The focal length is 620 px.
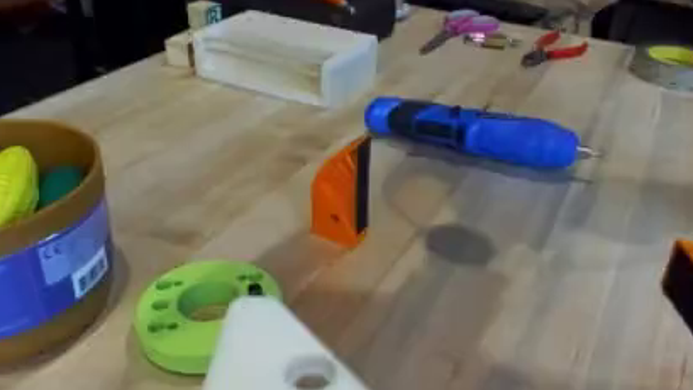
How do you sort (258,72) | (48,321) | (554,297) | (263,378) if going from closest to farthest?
(263,378), (48,321), (554,297), (258,72)

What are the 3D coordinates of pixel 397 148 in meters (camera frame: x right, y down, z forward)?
(0.051, -0.046, 0.606)

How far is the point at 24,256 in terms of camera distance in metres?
0.331

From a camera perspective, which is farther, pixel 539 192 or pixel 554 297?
pixel 539 192

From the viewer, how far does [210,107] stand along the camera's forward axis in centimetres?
68.2

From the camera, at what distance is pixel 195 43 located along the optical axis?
2.410 feet

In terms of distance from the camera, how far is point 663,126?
657 mm

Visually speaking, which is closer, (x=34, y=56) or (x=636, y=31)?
(x=636, y=31)

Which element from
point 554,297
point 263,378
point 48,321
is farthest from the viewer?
point 554,297

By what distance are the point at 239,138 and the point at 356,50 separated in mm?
176

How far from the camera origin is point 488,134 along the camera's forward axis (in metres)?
0.562

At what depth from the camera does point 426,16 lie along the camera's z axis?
3.242 ft

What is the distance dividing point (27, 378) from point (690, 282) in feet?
1.141

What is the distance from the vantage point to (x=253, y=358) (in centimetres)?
14.6

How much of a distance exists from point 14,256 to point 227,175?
0.244 meters

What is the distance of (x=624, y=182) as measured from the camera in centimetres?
55.3

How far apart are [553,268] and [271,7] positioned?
1.783ft

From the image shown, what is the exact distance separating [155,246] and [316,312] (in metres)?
0.141

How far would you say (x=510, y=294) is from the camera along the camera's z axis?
0.423 m

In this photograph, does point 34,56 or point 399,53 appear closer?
point 399,53

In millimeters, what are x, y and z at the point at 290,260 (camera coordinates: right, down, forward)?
(-41, 48, 456)

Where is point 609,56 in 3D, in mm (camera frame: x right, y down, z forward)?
(369, -194, 850)

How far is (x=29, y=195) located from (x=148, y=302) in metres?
0.091
